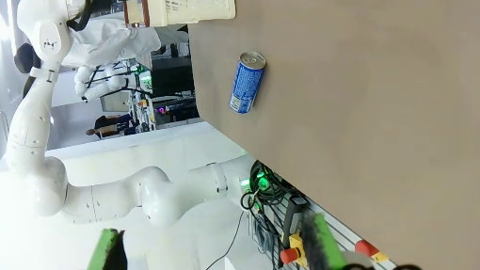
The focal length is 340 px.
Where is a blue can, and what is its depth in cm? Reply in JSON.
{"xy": [248, 83], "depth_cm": 65.9}
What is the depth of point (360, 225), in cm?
46.4
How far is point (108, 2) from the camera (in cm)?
73.3
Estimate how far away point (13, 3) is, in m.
4.000
